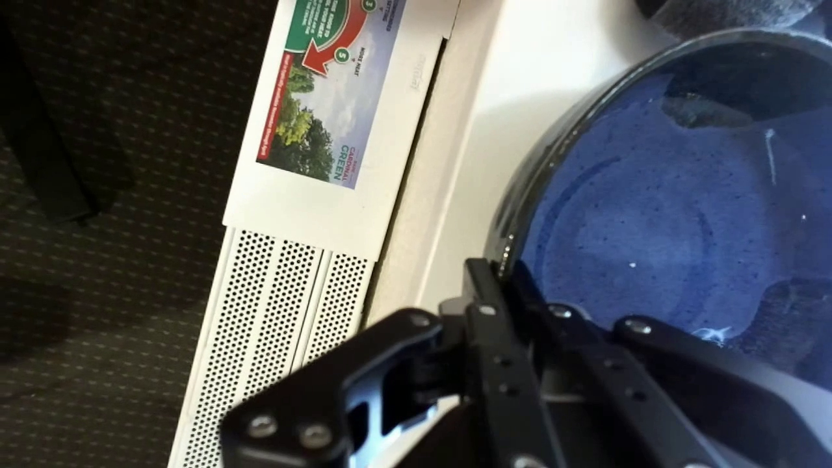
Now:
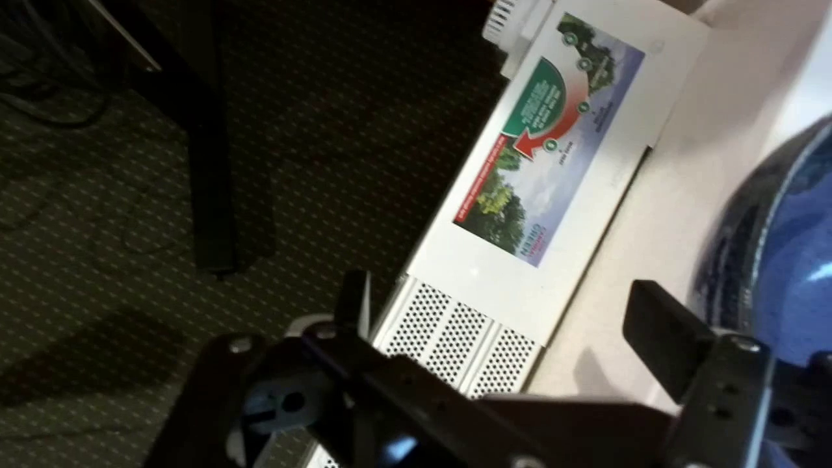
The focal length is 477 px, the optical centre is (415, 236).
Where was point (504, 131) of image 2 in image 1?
[288, 48]
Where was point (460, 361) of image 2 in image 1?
[300, 294]
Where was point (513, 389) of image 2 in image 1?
[356, 305]
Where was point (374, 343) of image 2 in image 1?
[210, 299]
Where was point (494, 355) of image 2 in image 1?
[331, 280]
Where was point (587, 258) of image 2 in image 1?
[402, 168]
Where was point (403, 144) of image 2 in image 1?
[244, 32]
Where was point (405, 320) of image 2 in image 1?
[235, 269]
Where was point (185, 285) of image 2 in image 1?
[46, 238]
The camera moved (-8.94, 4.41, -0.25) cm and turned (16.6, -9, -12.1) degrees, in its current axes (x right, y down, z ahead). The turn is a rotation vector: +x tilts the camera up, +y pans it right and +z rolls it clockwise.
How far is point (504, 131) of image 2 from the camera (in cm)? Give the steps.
Match in image 1: (288, 48)
Lens distortion: small
Corrected for the turn = (288, 48) rotated by (-16.6, 9, 12.1) degrees = (396, 184)
Disparity in x = 396 - 504 = -108 px
Pixels from centre = 396 - 415 = -19 px
Depth = (focal length · move right - pixels from centre · move ahead) / disparity = (477 · (-8.94) - (-19) · (-0.25)) / (-108) = (-4264.38 - 4.75) / (-108) = -4269.13 / (-108) = 39.5 cm
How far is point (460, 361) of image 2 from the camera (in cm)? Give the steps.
Match in image 1: (300, 294)
Lens distortion: small
Corrected for the turn = (300, 294) rotated by (-16.6, 9, 12.1) degrees = (346, 419)
Disparity in x = 346 - 460 = -114 px
Pixels from centre = 346 - 415 = -69 px
Depth = (focal length · move right - pixels from centre · move ahead) / disparity = (477 · (-8.94) - (-69) · (-0.25)) / (-114) = (-4264.38 - 17.25) / (-114) = -4281.63 / (-114) = 37.6 cm
